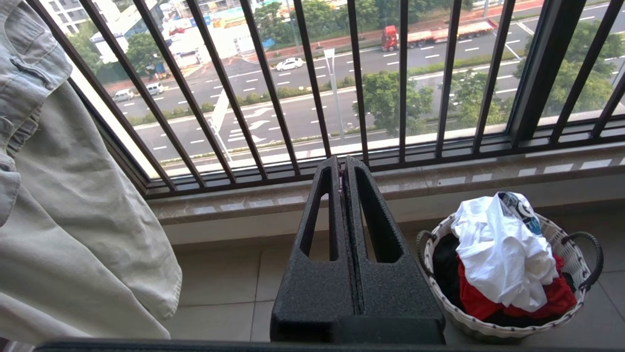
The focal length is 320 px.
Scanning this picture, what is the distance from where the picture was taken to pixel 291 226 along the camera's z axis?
4.300 feet

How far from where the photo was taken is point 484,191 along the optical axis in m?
1.231

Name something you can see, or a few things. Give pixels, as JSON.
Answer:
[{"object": "basket", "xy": [508, 331]}, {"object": "garment", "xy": [498, 249]}]
